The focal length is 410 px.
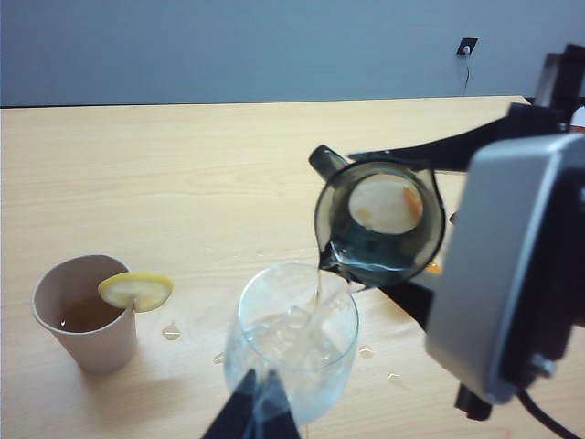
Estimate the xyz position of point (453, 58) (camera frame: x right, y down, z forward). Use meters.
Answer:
(0.812, -0.854, 2.205)

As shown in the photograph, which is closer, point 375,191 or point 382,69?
point 375,191

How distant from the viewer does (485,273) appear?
4.27 inches

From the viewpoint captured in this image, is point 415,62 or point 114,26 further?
point 415,62

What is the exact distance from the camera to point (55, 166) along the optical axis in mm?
550

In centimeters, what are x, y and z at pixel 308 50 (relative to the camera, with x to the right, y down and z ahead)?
(3.8, -79.2, 194.1)

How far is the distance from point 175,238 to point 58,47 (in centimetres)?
155.4

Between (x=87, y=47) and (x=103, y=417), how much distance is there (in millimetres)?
1709

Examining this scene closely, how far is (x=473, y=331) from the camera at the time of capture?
0.11 meters

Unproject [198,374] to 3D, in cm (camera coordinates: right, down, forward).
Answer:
(-9.5, 14.4, 39.0)

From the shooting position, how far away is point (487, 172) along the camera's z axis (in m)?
0.11

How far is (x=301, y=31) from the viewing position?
6.111 ft

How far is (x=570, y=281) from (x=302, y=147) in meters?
0.57

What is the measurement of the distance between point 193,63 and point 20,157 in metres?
1.42

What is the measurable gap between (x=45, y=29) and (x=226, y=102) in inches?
30.30

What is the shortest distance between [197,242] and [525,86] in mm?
2612

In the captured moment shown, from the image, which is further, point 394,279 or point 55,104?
point 55,104

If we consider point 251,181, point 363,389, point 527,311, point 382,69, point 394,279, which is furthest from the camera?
point 382,69

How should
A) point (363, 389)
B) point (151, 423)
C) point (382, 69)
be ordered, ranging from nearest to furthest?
point (151, 423), point (363, 389), point (382, 69)

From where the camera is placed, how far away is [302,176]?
61.0 cm

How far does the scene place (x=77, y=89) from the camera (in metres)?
1.78

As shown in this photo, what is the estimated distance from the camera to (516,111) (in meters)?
0.17

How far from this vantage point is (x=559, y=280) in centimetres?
10.7
